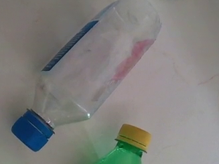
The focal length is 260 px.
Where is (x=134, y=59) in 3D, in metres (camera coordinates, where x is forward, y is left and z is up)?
(0.231, -0.021, 0.019)

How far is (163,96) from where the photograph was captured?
1.019ft

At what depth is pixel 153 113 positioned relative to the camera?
30.4cm

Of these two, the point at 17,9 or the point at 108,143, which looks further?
the point at 108,143

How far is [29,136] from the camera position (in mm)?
198

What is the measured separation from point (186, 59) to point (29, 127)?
0.21 metres

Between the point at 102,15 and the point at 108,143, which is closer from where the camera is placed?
the point at 102,15

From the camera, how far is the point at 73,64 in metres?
0.21

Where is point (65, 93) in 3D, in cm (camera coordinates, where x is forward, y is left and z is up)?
(20.5, 3.4, -0.9)

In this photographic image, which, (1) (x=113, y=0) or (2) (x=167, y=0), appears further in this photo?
(2) (x=167, y=0)

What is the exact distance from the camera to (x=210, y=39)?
0.35 m

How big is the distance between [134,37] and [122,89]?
0.07m

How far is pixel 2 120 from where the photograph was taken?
0.23 m

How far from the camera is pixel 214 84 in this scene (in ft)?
1.15

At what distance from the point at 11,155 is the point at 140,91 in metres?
0.15

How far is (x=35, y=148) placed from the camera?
0.20 meters

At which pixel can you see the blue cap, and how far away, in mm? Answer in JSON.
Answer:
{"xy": [33, 130], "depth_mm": 199}

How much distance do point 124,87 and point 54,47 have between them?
0.09 metres
